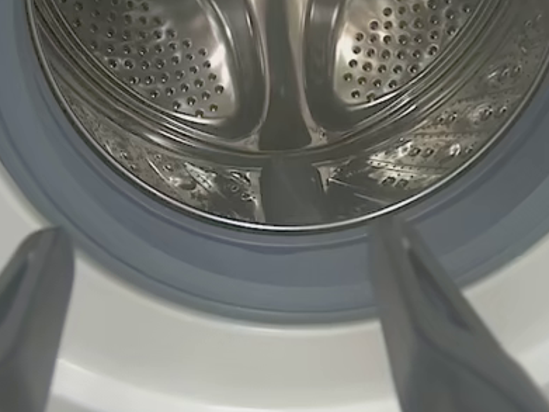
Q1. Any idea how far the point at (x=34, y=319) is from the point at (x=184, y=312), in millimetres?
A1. 320 millimetres or so.

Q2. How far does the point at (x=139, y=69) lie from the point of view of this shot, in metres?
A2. 0.677 metres.

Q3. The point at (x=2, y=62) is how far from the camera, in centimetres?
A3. It's roughly 31.0 centimetres from the lens.

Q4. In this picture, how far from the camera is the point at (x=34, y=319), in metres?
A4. 0.086 metres from the camera.

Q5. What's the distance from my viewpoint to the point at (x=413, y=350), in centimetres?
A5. Around 8.5 centimetres.

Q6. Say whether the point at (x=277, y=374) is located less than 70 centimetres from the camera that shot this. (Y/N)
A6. Y

